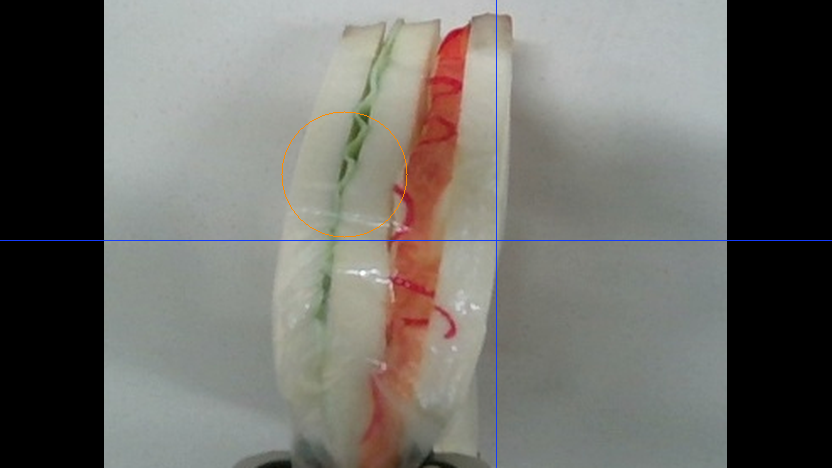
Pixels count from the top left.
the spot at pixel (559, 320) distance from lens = 23.3 centimetres.
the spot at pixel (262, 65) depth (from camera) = 21.2 centimetres.
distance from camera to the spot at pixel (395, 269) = 12.6 centimetres.
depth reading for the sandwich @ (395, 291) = 12.5 centimetres.
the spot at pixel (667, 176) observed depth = 21.3 centimetres.
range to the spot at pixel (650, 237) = 22.0 centimetres.
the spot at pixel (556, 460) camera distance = 25.2 centimetres.
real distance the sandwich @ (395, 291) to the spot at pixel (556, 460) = 15.9 centimetres.
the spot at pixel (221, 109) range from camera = 21.8 centimetres.
